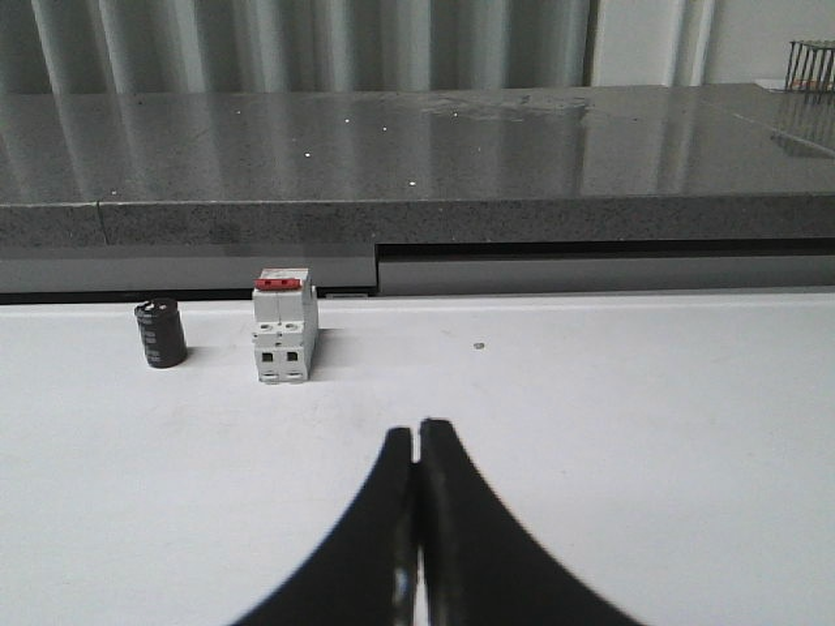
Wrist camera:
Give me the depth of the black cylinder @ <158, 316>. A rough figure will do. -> The camera is 19 inches from the black cylinder @ <158, 316>.
